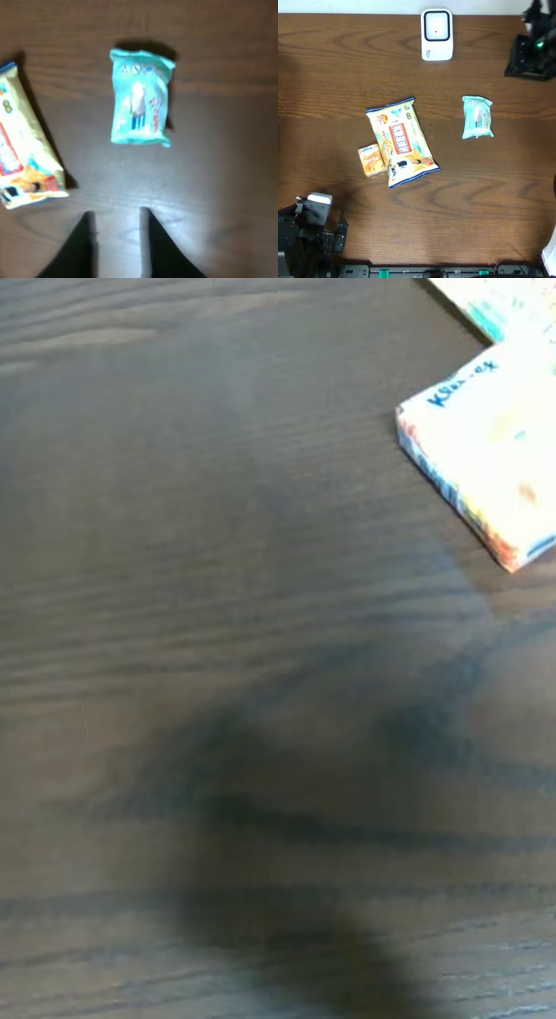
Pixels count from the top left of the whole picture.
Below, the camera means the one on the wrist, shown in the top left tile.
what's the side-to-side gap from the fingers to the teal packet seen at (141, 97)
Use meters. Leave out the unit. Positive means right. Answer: 0.036
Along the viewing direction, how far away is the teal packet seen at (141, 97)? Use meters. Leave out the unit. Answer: 0.309
